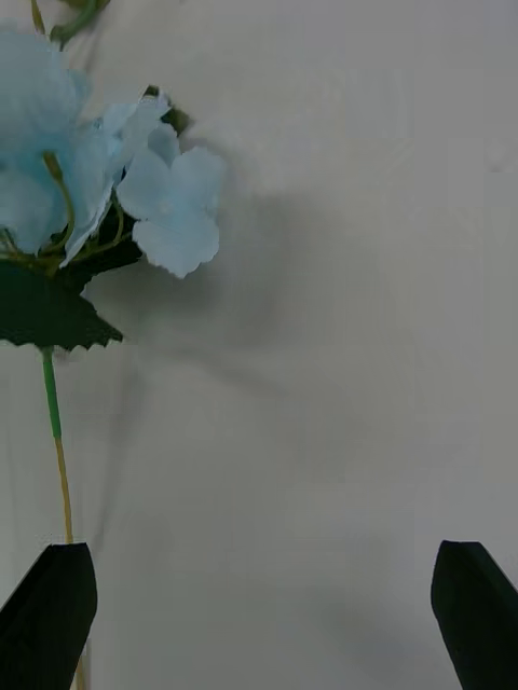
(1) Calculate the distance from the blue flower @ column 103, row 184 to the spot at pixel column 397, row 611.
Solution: 18 centimetres.
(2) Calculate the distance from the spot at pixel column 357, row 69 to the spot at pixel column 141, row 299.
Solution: 13 centimetres.
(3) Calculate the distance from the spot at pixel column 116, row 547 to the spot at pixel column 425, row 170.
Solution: 22 centimetres.
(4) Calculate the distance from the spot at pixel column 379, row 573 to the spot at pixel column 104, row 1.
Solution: 28 centimetres.
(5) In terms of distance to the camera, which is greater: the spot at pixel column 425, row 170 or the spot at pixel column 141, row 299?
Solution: The spot at pixel column 141, row 299.
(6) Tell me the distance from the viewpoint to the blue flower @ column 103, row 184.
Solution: 14 centimetres.
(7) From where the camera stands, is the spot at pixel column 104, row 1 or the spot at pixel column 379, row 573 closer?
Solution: The spot at pixel column 379, row 573.
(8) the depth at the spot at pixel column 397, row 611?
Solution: 15 centimetres.
